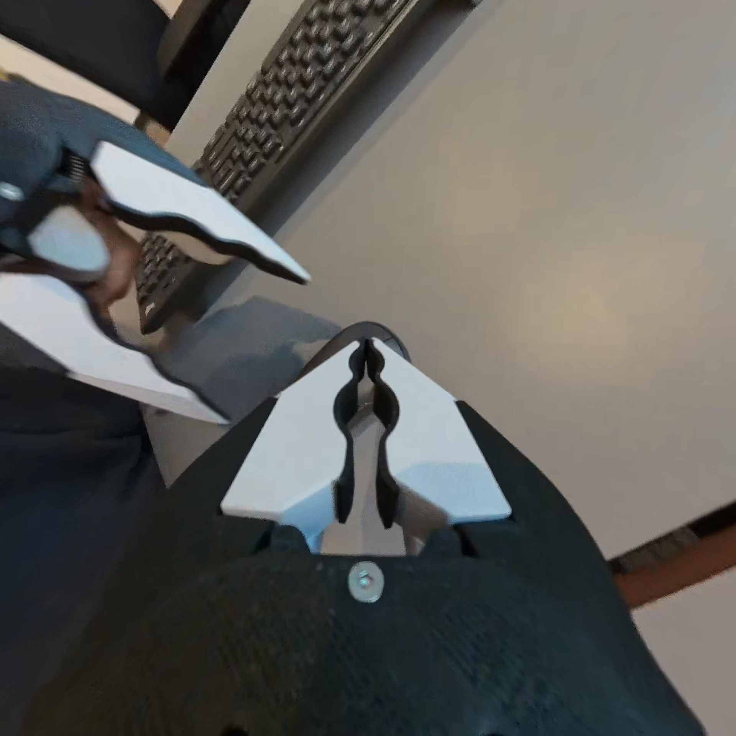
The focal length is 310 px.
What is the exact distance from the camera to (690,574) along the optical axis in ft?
0.452

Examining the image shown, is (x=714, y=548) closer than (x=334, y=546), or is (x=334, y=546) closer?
(x=714, y=548)

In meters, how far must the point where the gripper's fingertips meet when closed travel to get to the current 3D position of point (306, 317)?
0.122

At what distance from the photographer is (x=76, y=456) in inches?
10.72

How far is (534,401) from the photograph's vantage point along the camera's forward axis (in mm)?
174

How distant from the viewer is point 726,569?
0.133 m

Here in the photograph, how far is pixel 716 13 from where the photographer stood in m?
0.154

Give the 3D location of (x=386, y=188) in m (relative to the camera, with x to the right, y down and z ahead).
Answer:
(0.014, -0.136, 0.235)

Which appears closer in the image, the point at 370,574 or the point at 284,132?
the point at 370,574

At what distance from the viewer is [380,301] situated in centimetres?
22.8

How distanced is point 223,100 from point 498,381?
16.66 inches

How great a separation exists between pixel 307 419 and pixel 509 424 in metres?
0.136

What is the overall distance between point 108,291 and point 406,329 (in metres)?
0.183

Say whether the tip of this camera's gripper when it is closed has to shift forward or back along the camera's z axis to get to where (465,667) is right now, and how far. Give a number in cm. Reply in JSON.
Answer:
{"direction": "back", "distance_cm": 11.1}

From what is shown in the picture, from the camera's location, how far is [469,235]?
20.2cm

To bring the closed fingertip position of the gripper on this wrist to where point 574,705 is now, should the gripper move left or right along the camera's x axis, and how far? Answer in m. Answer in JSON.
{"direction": "right", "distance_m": 0.026}

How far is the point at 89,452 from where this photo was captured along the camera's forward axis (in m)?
0.283

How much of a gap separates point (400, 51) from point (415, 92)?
0.044m

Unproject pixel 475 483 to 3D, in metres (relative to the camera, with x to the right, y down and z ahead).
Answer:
(0.024, 0.026, 0.070)

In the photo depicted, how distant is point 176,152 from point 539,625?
524 millimetres

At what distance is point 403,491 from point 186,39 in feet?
2.605

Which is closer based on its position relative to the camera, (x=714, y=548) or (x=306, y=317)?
(x=714, y=548)

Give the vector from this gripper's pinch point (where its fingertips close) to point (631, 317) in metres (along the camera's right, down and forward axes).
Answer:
(0.135, -0.011, 0.005)

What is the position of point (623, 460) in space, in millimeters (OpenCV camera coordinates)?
(127, 46, 153)

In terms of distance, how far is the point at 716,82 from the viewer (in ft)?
0.498

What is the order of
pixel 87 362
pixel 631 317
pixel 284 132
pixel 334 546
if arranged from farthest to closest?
pixel 284 132 → pixel 334 546 → pixel 631 317 → pixel 87 362

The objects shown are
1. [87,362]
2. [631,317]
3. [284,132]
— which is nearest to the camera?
[87,362]
